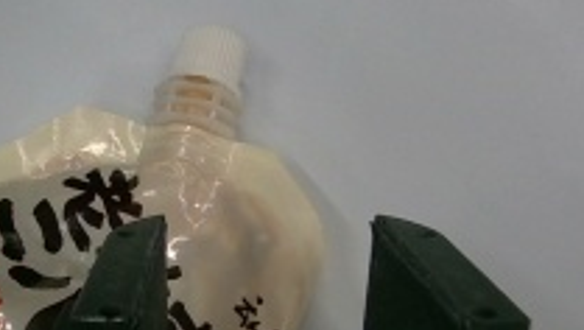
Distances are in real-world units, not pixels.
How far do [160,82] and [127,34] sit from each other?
0.061 ft

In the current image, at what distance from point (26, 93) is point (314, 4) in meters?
0.084

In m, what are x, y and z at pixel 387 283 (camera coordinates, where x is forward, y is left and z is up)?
(0.091, -0.014, -0.018)

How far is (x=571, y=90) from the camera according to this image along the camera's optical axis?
0.574ft

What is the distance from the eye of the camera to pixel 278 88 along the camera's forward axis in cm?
16.6

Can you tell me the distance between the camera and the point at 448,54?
0.580ft

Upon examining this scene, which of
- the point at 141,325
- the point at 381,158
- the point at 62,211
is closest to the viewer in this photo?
the point at 141,325

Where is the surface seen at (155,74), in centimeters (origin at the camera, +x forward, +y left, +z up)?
(16.4, 3.7, 2.4)

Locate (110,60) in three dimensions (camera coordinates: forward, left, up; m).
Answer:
(0.165, 0.050, 0.029)

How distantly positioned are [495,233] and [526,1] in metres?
0.074

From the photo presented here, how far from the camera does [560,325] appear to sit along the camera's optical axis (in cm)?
14.4

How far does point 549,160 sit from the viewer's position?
0.164 metres

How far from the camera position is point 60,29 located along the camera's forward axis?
0.168m

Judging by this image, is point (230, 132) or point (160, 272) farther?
point (230, 132)

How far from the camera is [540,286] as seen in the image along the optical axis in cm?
14.8

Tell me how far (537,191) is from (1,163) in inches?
5.32

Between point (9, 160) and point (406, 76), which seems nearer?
point (9, 160)

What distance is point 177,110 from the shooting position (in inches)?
5.66

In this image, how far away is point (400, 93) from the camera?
0.169 m

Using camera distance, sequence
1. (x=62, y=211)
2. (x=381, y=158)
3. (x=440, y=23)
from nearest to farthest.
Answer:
(x=62, y=211) < (x=381, y=158) < (x=440, y=23)

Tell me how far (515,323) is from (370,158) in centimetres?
9.0

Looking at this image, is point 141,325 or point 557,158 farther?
point 557,158

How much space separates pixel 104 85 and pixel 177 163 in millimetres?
38
